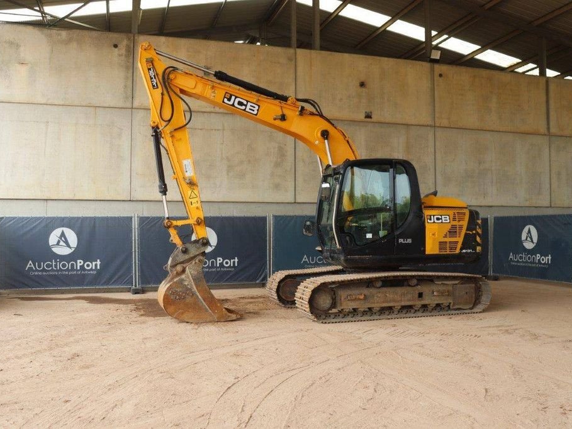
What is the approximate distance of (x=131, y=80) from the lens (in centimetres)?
1357

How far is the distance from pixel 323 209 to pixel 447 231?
2.16m

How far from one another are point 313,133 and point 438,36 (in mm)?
11560

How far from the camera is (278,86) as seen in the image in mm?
14547

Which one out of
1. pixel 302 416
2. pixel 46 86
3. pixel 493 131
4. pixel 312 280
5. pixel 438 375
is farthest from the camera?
pixel 493 131

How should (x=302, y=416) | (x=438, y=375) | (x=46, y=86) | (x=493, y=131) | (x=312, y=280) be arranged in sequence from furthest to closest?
(x=493, y=131), (x=46, y=86), (x=312, y=280), (x=438, y=375), (x=302, y=416)

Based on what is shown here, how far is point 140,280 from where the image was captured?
12.4 metres

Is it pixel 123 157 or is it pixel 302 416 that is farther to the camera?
pixel 123 157

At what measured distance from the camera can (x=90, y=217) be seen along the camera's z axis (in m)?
12.2

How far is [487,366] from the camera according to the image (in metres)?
5.78

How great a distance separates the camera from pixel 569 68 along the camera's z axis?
2065 centimetres

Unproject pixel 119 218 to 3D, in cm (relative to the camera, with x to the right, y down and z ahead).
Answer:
(-388, 10, 1236)

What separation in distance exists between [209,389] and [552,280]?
1115 centimetres

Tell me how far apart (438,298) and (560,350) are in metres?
2.58

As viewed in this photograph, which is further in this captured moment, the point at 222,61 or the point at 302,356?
the point at 222,61

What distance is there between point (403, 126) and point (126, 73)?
7792mm

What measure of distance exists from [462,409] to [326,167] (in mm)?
5476

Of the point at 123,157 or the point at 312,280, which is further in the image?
the point at 123,157

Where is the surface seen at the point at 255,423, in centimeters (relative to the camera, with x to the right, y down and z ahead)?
(-24, 163, 416)

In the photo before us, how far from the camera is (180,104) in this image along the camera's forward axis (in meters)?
8.64

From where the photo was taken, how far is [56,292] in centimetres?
1222

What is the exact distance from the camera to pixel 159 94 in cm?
848

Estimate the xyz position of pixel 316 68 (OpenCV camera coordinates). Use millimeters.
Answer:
(844, -4070, 14850)
